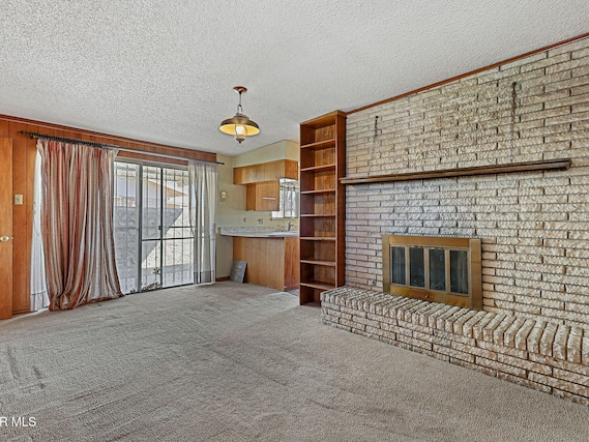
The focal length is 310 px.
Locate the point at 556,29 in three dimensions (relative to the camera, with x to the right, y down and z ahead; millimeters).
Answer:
(1975, -1443, 2343)

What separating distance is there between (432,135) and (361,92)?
899 mm

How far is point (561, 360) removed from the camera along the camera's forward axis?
2.10 metres

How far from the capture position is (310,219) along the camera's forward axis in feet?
15.1

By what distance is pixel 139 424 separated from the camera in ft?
6.10

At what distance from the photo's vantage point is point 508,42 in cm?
252

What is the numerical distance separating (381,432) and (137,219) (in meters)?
4.80

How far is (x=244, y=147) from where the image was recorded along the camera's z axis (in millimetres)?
5916

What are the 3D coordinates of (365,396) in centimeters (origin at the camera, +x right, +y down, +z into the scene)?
(49, 120, 213)

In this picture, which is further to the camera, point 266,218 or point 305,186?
point 266,218

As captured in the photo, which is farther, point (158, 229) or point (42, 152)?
point (158, 229)

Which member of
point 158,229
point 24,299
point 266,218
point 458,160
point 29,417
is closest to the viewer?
point 29,417

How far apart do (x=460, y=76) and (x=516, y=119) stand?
27.4 inches

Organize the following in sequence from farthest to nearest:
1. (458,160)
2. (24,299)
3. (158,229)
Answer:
(158,229) → (24,299) → (458,160)

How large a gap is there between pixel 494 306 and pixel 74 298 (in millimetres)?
5164

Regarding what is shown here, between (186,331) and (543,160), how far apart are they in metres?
3.73

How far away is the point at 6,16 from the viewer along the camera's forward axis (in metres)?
2.09

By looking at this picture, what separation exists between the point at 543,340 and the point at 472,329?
0.45 m

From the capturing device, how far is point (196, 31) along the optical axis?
7.56 feet

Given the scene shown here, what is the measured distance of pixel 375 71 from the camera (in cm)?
299

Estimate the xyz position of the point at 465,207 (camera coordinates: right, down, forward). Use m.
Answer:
(1.69, -0.13, 3.08)

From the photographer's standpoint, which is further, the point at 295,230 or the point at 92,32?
the point at 295,230

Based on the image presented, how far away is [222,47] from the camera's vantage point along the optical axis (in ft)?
8.22
